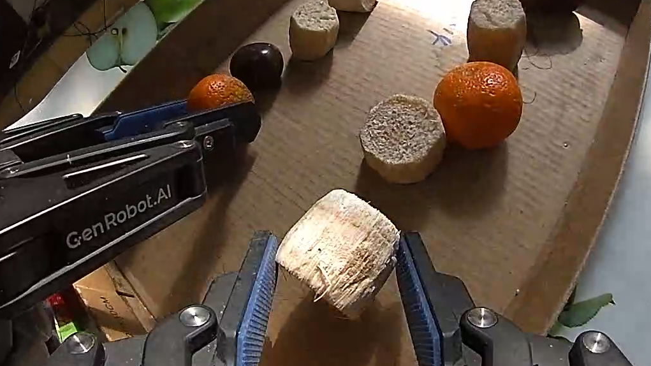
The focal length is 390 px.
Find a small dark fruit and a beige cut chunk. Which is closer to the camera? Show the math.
Small dark fruit: pixel (256, 64), depth ≈ 18.6 cm
Beige cut chunk: pixel (340, 250), depth ≈ 10.1 cm
Comparison: 10.1 < 18.6
Closer: beige cut chunk
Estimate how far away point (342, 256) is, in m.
0.101
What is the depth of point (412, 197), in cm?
14.9
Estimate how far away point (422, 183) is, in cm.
15.1
